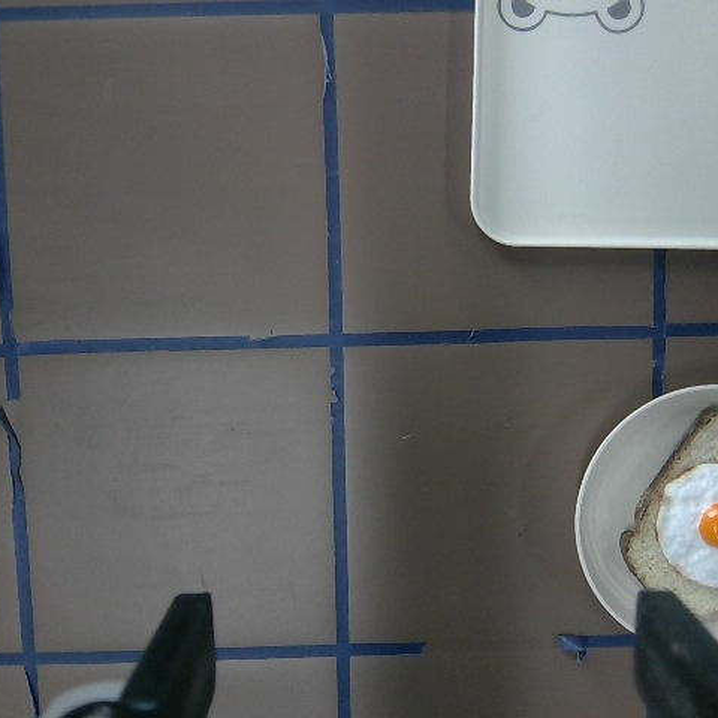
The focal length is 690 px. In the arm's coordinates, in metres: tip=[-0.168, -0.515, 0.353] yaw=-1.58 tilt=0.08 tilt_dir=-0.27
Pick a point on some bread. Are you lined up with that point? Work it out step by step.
Bread: pixel (714, 440)
Where the gripper would land: (375, 422)
Offset right in the image ≈ 0.245 m
Offset up in the image ≈ -0.016 m
Image right, in the arm's axes = (cos(yaw), sin(yaw)) = (cos(-1.58), sin(-1.58)) = (-0.009, -1.000)
Image up, in the arm's axes = (-sin(yaw), cos(yaw)) = (1.000, -0.009)
Move = offset right * image right + offset up * image up = 0.245 * (-0.009, -1.000) + (-0.016) * (1.000, -0.009) = (-0.018, -0.245) m
Target = tip + move = (-0.168, -0.515) + (-0.018, -0.245) = (-0.186, -0.760) m
Distance to move = sqrt((-0.018)^2 + (-0.245)^2) = 0.246 m
Lined up (within 0.02 m)? 0.246 >= 0.02, so no
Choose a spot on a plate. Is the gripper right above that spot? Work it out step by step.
Plate: pixel (637, 448)
Where the gripper would land: (375, 422)
Offset right in the image ≈ 0.196 m
Offset up in the image ≈ -0.022 m
Image right, in the arm's axes = (cos(yaw), sin(yaw)) = (cos(-1.58), sin(-1.58)) = (-0.009, -1.000)
Image up, in the arm's axes = (-sin(yaw), cos(yaw)) = (1.000, -0.009)
Move = offset right * image right + offset up * image up = 0.196 * (-0.009, -1.000) + (-0.022) * (1.000, -0.009) = (-0.024, -0.196) m
Target = tip + move = (-0.168, -0.515) + (-0.024, -0.196) = (-0.192, -0.711) m
Distance to move = sqrt((-0.024)^2 + (-0.196)^2) = 0.197 m
Lined up (within 0.02 m)? 0.197 >= 0.02, so no
